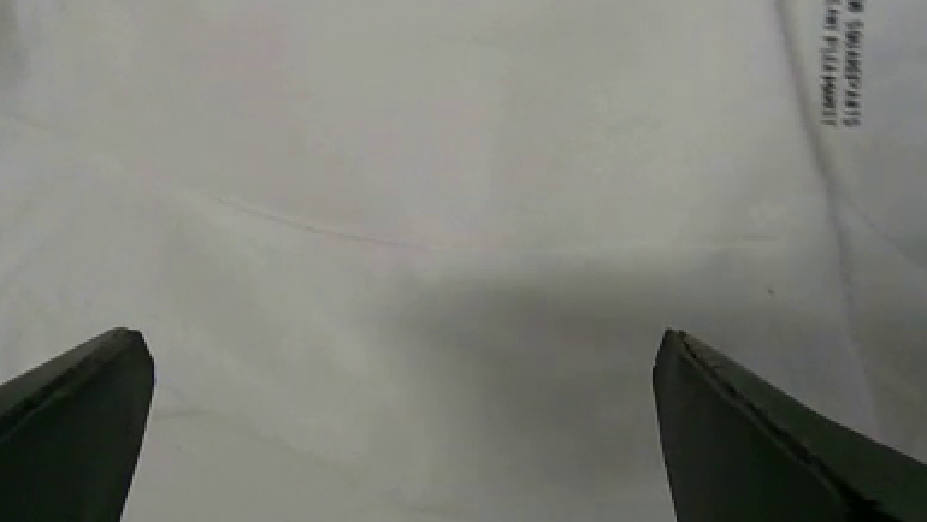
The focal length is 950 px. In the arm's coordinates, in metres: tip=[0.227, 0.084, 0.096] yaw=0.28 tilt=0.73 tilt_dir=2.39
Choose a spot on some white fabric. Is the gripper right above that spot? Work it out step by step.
White fabric: at (369, 51)
Where the gripper would land: (559, 231)
Error right in the image ≈ -0.049 m
Error up in the image ≈ 0.039 m
Image right, in the arm's axes = (cos(yaw), sin(yaw)) = (cos(0.28), sin(0.28)) = (0.961, 0.276)
Image up, in the arm's axes = (-sin(yaw), cos(yaw)) = (-0.276, 0.961)
Move = error right × image right + error up × image up = -0.049 × (0.961, 0.276) + 0.039 × (-0.276, 0.961) = (-0.058, 0.024) m
Target = tip + move = (0.227, 0.084) + (-0.058, 0.024) = (0.169, 0.108) m
Length of the move = √((-0.058)² + 0.024²) = 0.063 m
Lined up (within 0.02 m)? 0.063 ≥ 0.02, so no
